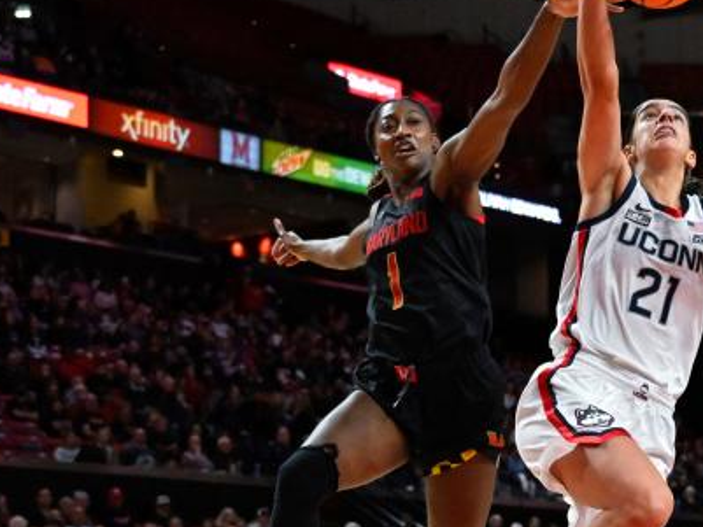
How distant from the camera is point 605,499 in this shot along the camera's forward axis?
606 centimetres

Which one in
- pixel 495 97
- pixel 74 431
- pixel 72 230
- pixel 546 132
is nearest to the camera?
pixel 495 97

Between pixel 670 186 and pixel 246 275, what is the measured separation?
2638 cm

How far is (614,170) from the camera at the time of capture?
658cm

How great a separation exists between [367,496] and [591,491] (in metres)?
19.5

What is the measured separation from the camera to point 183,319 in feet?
93.2

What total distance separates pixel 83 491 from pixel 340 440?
16.9 m

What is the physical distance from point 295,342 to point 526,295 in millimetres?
9942

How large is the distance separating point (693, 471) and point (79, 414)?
11747 millimetres

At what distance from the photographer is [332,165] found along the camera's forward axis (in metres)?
32.9

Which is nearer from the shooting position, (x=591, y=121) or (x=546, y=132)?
(x=591, y=121)

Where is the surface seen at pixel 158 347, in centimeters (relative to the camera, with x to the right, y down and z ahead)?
(-288, 127, 2725)

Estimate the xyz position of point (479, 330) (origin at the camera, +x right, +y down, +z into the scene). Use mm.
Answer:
(456, 237, 6370)

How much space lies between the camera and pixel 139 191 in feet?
116

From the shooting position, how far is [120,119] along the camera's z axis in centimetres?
2957

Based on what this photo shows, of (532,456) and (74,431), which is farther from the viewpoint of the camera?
(74,431)

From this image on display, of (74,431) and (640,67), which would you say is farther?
(640,67)

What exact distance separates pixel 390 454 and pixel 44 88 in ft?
76.0

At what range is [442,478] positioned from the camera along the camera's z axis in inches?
249

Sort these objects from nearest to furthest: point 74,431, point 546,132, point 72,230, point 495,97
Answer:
point 495,97
point 74,431
point 72,230
point 546,132

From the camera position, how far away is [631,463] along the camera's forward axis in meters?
6.05

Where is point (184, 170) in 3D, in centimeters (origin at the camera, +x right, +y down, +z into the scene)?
(-308, -172, 3399)

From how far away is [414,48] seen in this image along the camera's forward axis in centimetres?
3886
